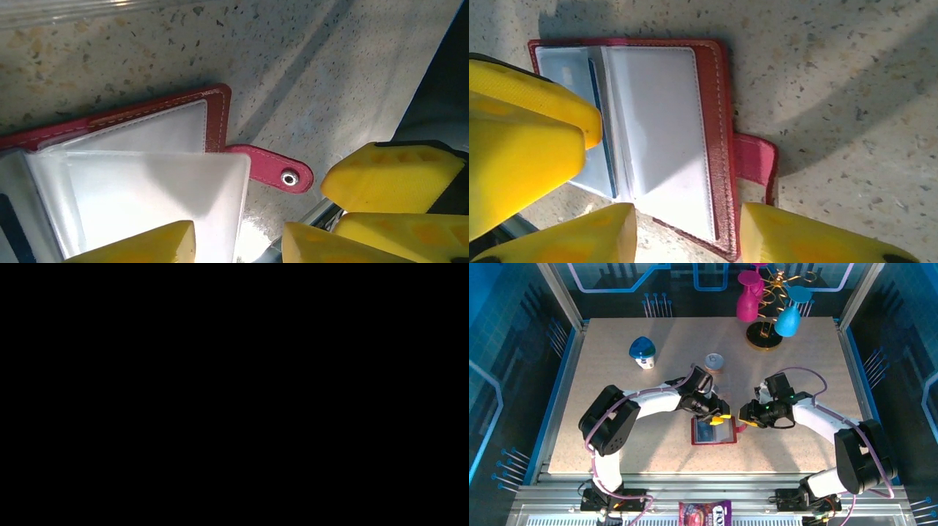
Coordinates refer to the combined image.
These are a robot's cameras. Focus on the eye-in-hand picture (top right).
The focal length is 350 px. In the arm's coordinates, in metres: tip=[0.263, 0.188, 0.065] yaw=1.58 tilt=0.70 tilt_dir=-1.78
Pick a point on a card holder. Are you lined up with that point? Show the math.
Card holder: pixel (722, 124)
Where the gripper would land if it went straight down: (780, 145)
Gap right in the picture ~ -0.021 m
Gap up in the picture ~ 0.006 m
Picture right, in the arm's axes = (cos(yaw), sin(yaw)) = (cos(1.58), sin(1.58)) = (-0.009, 1.000)
Picture up, in the arm's axes = (-sin(yaw), cos(yaw)) = (-1.000, -0.009)
Move = gap right * picture right + gap up * picture up = -0.021 * (-0.009, 1.000) + 0.006 * (-1.000, -0.009) = (-0.006, -0.021) m
New position = tip + move = (0.263, 0.188) + (-0.006, -0.021) = (0.257, 0.167) m
Length of the move = sqrt((-0.006)**2 + (-0.021)**2) = 0.022 m
Lined up (within 0.02 m)? 0.022 >= 0.02, so no
